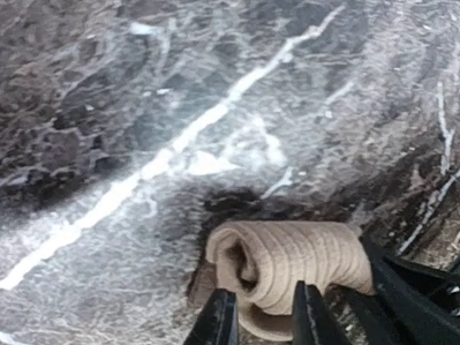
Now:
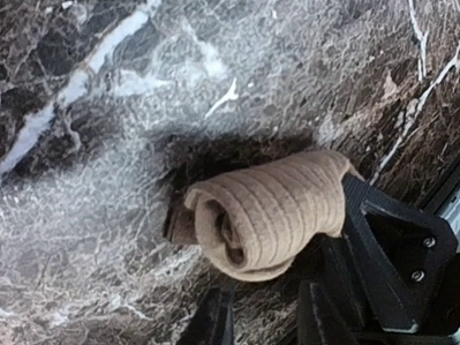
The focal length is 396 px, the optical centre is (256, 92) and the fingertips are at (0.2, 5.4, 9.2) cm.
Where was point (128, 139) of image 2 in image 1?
[196, 211]
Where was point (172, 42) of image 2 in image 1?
[244, 132]
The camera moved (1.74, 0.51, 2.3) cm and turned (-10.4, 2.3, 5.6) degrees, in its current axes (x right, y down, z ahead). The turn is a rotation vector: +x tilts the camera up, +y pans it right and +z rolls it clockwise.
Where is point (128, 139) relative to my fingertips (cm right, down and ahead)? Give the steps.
In image 1: (196, 211)
Lens distortion: small
Without the rotation = (196, 211) rotated by (10.4, -2.3, -5.6) degrees = (190, 142)
Shift in x = 190 - 128 = 62 px
Pixels from centre = 190 - 256 = -66 px
Depth = (focal length × move right - pixels from centre × move ahead) / shift = (396 × 1.74 - (-66) × 2.3) / 62 = (689.04 - (-151.8)) / 62 = 840.84 / 62 = 13.6 cm
Right of the camera ≈ -4.6 cm
Down from the camera ≈ 1.6 cm
From the fingertips = (right, down, depth) - fingertips = (-4.6, 1.6, 13.6) - (0.2, 5.4, 9.2) = (-4.8, -3.8, 4.4) cm
Is that point where the fingertips would close? no
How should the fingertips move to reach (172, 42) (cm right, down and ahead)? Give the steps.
In image 1: (244, 132)
Lens distortion: small
Without the rotation = (244, 132) rotated by (10.4, -2.3, -5.6) degrees = (229, 62)
Shift in x = 229 - 172 = 57 px
Pixels from centre = 229 - 256 = -27 px
Depth = (focal length × move right - pixels from centre × move ahead) / shift = (396 × 1.74 - (-27) × 2.3) / 57 = (689.04 - (-62.1)) / 57 = 751.14 / 57 = 13.2 cm
Right of the camera = (x - centre x) × depth / focal length = (172 - 256) × 13.2 / 396 = -2.8 cm
Down from the camera = (y - centre y) × depth / focal length = (42 - 92) × 13.2 / 396 = -1.7 cm
From the fingertips = (right, down, depth) - fingertips = (-2.8, -1.7, 13.2) - (0.2, 5.4, 9.2) = (-3.0, -7.1, 4.0) cm
Is that point where the fingertips would close? no
